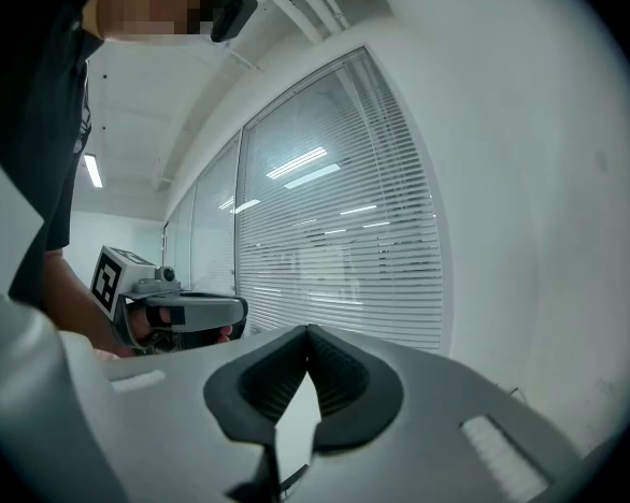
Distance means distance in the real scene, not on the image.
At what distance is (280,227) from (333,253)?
335 millimetres

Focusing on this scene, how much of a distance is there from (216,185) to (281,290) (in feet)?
4.152

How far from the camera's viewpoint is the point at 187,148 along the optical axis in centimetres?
235.6

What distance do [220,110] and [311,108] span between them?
1.886 metres

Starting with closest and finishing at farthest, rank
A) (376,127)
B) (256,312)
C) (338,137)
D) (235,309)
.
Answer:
(235,309) → (376,127) → (338,137) → (256,312)

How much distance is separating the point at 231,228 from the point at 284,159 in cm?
62.1

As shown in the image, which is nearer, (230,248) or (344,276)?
(344,276)

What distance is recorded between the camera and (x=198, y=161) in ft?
5.876

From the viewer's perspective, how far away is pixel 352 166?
0.614m

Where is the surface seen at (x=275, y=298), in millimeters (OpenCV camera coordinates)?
(-201, 244, 812)

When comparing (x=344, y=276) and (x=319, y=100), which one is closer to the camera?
(x=344, y=276)

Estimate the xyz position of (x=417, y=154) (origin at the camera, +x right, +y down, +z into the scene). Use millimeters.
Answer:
(375, -346, 478)

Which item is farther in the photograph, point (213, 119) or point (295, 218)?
point (213, 119)

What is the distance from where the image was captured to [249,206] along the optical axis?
0.982 metres

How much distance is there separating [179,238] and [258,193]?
7.100 ft

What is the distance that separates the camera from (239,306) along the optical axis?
152 millimetres

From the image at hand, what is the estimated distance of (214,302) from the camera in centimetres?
13.8

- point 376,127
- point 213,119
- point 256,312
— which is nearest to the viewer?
point 376,127

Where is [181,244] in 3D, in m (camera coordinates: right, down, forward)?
(-1.994, -0.086, 1.995)

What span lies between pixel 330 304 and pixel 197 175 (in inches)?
90.92

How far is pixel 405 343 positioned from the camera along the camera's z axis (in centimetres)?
47.2

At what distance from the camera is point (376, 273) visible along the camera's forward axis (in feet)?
1.800

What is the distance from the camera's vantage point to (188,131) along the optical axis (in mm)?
1994
